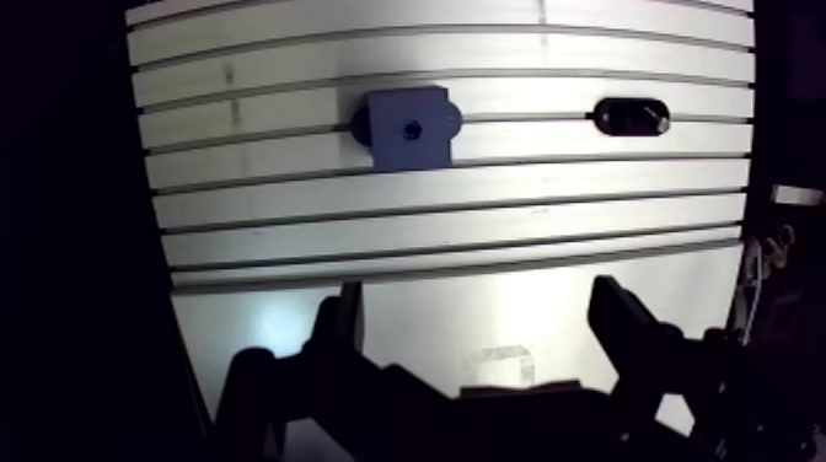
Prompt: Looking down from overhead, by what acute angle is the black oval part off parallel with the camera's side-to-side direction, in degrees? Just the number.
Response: 5

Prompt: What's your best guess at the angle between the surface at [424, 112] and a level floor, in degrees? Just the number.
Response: 1

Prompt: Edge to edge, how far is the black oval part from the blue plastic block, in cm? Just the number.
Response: 16

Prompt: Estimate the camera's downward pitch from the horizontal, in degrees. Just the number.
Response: 71

